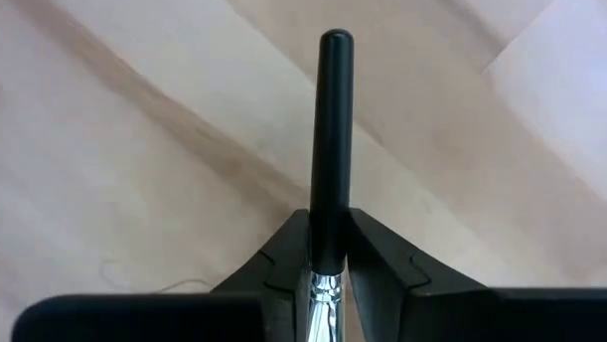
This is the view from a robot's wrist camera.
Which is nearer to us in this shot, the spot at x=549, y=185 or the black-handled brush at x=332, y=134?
black-handled brush at x=332, y=134

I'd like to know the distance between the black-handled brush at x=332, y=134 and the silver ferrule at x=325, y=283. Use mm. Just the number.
47

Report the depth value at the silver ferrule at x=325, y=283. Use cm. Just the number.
10.3

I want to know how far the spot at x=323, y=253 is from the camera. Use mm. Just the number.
101

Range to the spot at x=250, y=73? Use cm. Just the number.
13.2

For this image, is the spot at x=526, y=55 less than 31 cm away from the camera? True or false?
true

